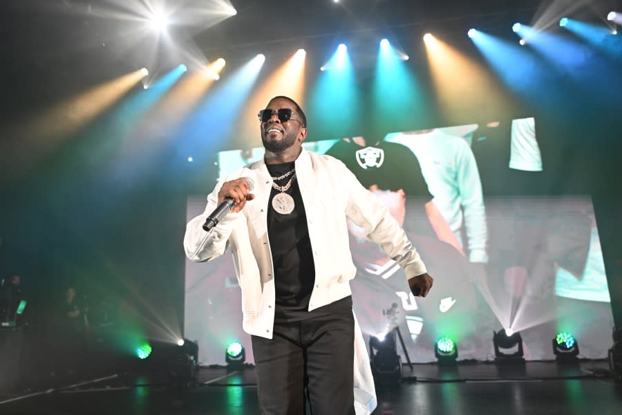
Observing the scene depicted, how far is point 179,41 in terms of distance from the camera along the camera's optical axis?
21.2ft

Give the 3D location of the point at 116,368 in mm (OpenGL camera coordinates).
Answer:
(-3221, -2660, -6582)

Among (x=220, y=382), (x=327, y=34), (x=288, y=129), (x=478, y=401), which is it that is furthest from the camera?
(x=327, y=34)

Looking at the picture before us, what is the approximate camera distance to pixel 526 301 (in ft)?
19.7

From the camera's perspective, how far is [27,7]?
4.92 meters

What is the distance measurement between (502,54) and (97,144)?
6.95 meters

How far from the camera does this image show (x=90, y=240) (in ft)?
22.6

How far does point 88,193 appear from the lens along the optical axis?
6.73 meters

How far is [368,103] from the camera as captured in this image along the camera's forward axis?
7.07 metres

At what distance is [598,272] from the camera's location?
5.86 meters

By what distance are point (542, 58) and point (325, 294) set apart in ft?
22.1

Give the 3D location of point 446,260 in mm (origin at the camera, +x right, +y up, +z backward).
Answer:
(2108, -821, -6172)

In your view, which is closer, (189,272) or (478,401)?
(478,401)

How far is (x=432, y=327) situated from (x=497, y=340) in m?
0.96

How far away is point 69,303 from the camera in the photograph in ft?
20.7

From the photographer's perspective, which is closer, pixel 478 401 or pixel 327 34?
pixel 478 401

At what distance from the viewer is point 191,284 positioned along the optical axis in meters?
6.79

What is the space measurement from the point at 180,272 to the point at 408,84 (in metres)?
5.28

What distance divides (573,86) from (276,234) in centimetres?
678

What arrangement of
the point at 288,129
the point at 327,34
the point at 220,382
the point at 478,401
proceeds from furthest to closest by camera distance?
the point at 327,34
the point at 220,382
the point at 478,401
the point at 288,129

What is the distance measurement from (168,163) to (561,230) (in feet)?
22.2

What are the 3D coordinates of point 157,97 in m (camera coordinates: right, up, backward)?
(-2.77, 1.97, -7.16)

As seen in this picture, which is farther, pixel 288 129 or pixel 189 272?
pixel 189 272
